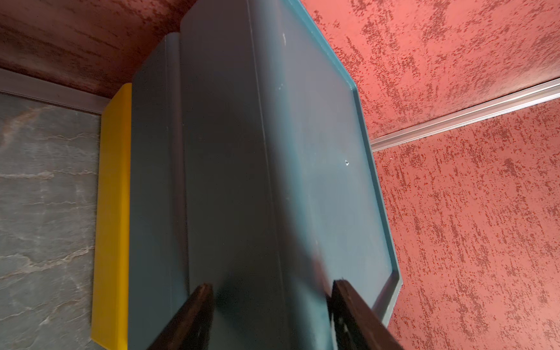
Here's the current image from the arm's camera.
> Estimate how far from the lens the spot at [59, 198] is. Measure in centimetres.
Its depth is about 18.9 cm.
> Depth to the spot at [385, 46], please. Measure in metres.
Looks like 0.265 m.
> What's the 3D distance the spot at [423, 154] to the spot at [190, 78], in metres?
Best guess: 0.705 m.
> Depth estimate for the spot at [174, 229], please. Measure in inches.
Around 4.8 in.
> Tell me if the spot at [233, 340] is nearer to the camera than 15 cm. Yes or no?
yes
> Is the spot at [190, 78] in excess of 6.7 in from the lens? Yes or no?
no
